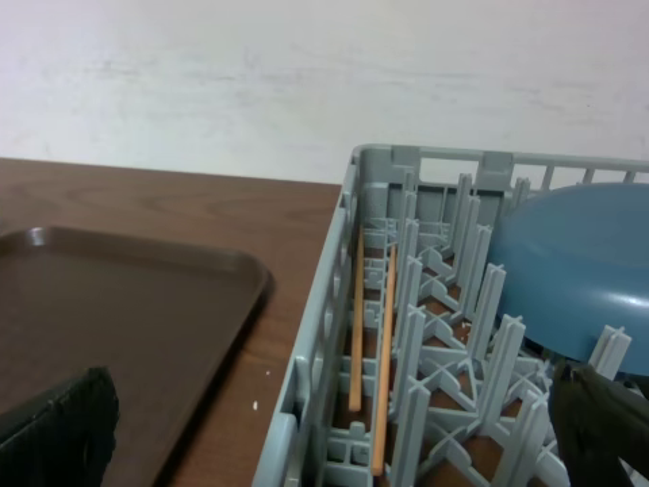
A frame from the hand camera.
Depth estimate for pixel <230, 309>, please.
approximately 38.4 cm
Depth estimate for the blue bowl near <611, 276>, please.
approximately 26.5 cm
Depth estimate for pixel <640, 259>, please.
approximately 27.1 cm
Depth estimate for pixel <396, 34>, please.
approximately 52.3 cm
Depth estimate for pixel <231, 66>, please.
approximately 57.7 cm
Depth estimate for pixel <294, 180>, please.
approximately 64.0 cm
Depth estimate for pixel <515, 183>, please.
approximately 46.0 cm
